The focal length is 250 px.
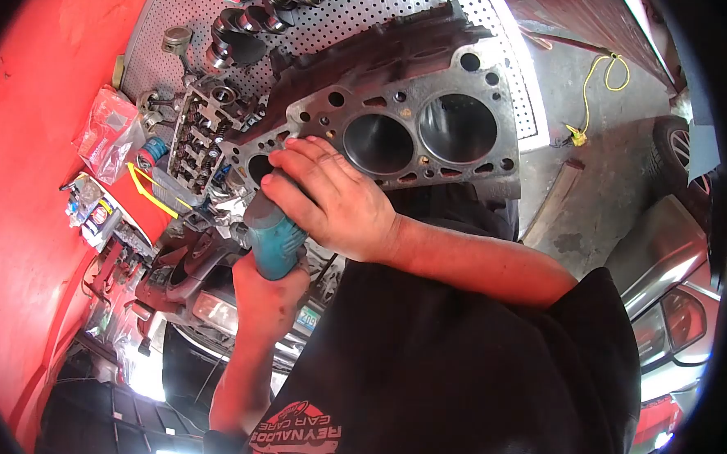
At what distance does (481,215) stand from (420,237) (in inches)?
8.45

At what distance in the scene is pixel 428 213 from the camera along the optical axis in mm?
422

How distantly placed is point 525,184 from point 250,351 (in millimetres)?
1379

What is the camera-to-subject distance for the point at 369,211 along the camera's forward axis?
235mm

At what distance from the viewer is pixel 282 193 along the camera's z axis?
186 mm

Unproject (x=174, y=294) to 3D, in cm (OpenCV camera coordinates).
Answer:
(-154.2, 56.0, 158.9)

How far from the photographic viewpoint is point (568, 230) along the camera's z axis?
4.115ft

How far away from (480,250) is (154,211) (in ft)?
3.902

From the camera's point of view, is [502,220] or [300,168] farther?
[502,220]

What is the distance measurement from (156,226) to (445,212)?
118.2 cm

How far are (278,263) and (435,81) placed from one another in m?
0.208

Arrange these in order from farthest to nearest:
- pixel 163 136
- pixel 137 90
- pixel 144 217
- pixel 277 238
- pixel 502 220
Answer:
pixel 144 217 → pixel 163 136 → pixel 137 90 → pixel 502 220 → pixel 277 238

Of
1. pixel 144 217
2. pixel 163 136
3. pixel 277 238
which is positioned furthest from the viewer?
pixel 144 217

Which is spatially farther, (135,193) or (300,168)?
(135,193)

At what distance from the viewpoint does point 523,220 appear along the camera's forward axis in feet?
4.417

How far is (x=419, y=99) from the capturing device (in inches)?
7.60

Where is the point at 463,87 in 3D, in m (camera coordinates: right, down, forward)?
(0.083, -0.114, 0.172)

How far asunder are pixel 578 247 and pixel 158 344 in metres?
4.068

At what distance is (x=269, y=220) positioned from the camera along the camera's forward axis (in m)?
0.184

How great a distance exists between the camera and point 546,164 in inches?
39.66

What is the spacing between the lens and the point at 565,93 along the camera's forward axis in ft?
2.300

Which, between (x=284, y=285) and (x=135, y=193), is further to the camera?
(x=135, y=193)

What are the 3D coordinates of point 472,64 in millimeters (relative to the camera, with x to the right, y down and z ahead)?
(88, -126, 154)
